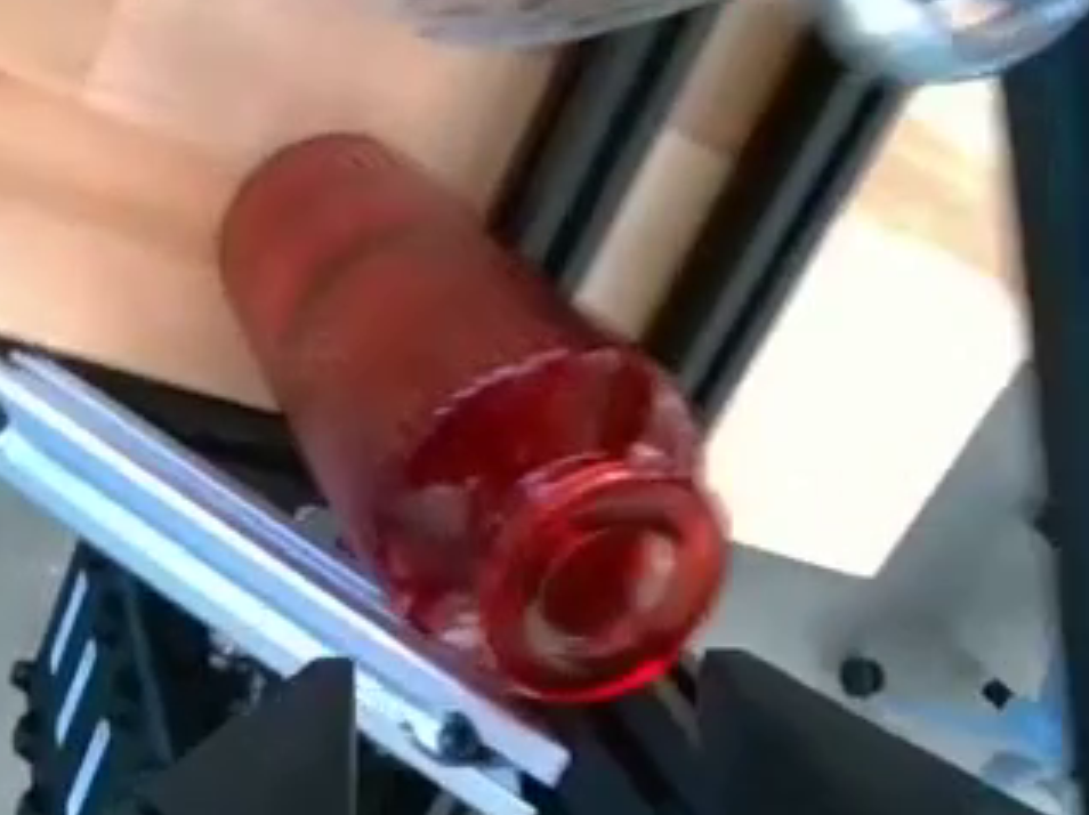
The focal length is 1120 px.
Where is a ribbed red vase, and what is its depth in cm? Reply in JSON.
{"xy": [498, 440], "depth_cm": 14.5}
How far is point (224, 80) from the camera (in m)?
0.220
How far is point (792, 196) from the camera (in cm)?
25.8
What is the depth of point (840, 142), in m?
0.254
